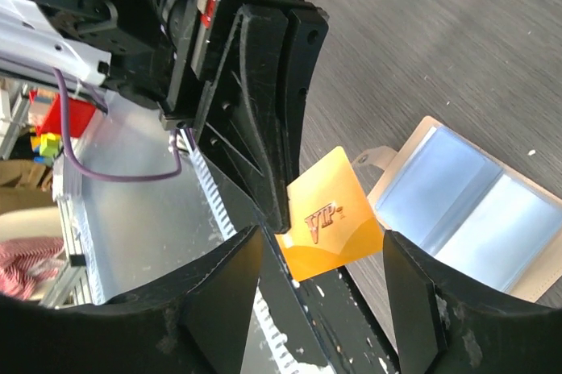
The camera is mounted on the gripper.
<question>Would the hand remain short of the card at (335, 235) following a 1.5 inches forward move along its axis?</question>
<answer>No.</answer>
